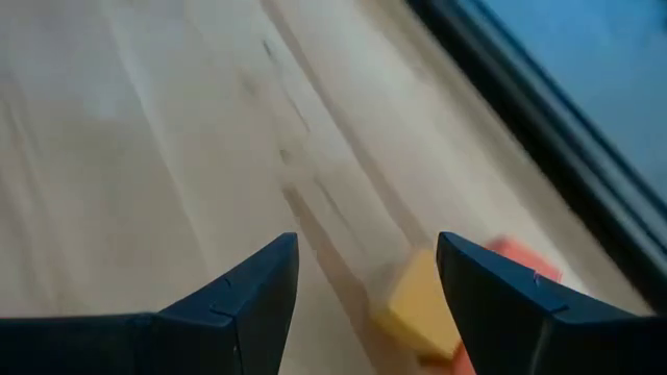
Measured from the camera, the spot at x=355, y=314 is 147 millimeters away.
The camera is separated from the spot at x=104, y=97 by 168 millimeters.
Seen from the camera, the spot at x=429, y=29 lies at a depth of 230 millimeters.
